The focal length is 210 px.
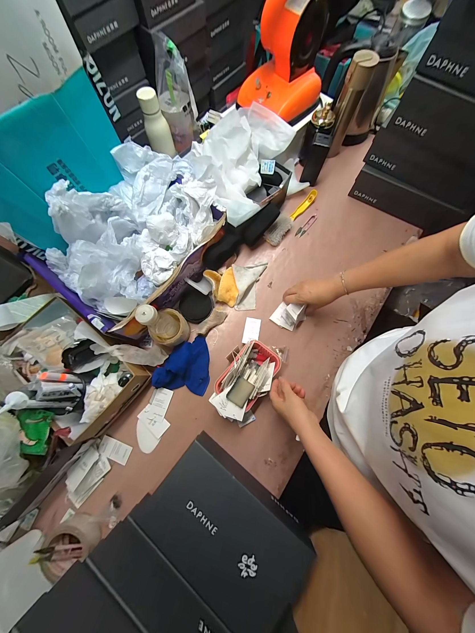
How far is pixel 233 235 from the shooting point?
59.3cm

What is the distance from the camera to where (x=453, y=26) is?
0.373m

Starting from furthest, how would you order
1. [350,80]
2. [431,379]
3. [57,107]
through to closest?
[350,80] → [57,107] → [431,379]

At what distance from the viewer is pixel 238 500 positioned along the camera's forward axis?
0.414 meters

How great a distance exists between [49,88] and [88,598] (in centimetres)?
77.4

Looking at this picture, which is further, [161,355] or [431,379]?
[161,355]

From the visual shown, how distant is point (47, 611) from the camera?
0.830ft

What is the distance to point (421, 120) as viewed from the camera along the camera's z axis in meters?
0.479

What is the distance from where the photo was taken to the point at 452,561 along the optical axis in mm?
176

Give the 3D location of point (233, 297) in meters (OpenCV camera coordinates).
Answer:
(-0.011, -0.055, 0.603)

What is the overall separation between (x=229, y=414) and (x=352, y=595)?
54.8cm

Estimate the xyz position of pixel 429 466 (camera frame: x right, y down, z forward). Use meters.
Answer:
(0.177, 0.138, 0.195)

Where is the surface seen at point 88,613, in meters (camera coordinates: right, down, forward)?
(-0.193, 0.385, 0.274)

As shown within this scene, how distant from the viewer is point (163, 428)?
53.1 cm

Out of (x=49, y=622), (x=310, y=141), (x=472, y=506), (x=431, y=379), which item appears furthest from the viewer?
(x=310, y=141)

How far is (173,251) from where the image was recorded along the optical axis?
1.617 feet

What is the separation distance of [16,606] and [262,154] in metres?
1.124

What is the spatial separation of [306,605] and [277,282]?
0.795 meters

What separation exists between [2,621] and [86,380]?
1.254ft

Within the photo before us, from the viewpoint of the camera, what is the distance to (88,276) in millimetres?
433

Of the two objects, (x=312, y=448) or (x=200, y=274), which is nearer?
(x=312, y=448)

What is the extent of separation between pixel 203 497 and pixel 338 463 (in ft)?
0.889

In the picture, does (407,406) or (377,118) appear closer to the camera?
(407,406)
